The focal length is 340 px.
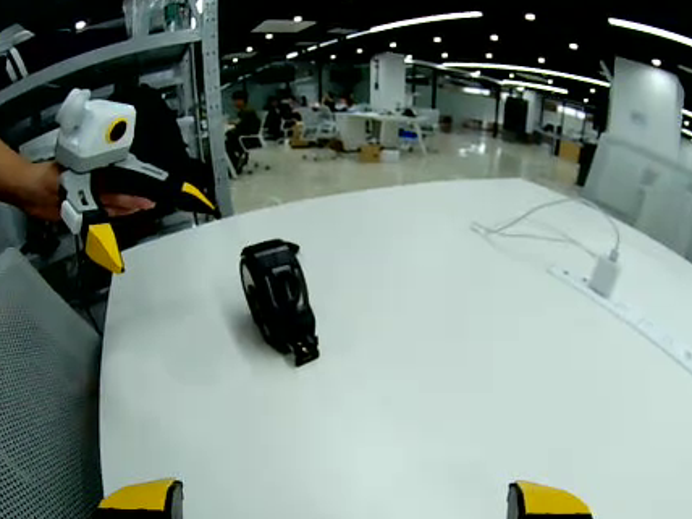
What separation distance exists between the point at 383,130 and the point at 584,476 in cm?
451.1

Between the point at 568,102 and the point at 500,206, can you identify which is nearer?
the point at 500,206

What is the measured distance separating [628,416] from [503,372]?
0.14 meters

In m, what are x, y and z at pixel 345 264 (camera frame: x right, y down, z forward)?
(-0.001, 0.006, 0.420)

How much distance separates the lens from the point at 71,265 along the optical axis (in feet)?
3.18

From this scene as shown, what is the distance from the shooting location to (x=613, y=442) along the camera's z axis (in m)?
0.18

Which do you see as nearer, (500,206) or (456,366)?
(456,366)

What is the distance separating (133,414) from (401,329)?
9.98 inches

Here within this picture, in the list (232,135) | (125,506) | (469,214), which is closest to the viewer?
(125,506)

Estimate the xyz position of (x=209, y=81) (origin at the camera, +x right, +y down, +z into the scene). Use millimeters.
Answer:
(-406, -559, 889)

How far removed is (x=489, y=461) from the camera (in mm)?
188

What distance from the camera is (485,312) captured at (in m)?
0.34

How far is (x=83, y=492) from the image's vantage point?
165 mm

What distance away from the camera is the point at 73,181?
23.2 centimetres

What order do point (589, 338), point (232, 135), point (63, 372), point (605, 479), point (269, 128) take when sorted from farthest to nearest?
point (269, 128) → point (232, 135) → point (589, 338) → point (63, 372) → point (605, 479)

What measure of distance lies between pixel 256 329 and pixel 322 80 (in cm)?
598.7

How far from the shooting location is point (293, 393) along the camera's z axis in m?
0.24

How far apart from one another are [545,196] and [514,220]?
28.4 cm

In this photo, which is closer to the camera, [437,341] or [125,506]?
[125,506]

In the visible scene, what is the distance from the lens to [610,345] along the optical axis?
28.7 centimetres

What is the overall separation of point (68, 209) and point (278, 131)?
5.40 m

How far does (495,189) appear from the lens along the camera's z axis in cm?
75.3

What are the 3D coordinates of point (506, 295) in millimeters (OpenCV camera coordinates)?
(187, 36, 366)
